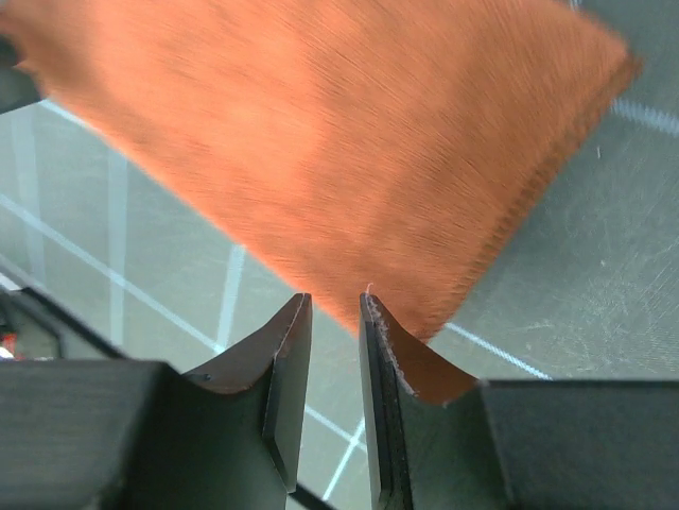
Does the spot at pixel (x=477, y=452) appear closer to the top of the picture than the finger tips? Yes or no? no
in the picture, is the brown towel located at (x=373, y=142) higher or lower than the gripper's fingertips higher
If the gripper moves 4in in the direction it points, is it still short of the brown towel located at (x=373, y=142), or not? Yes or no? no
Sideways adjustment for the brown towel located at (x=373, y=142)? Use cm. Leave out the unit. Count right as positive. +1.6
